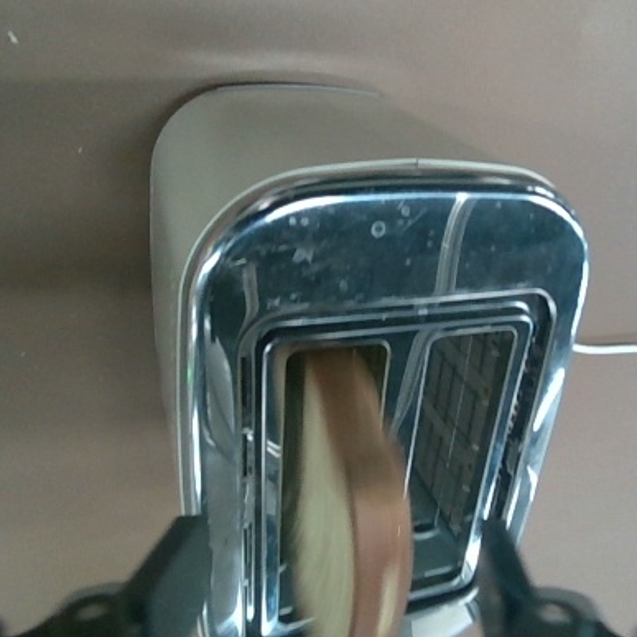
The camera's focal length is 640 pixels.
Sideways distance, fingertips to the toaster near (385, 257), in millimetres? right by 10 millimetres
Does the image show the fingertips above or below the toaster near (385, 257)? below
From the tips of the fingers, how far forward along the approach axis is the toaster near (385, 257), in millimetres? approx. 51 millimetres
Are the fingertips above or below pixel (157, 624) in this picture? above
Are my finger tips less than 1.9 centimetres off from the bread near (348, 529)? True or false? false
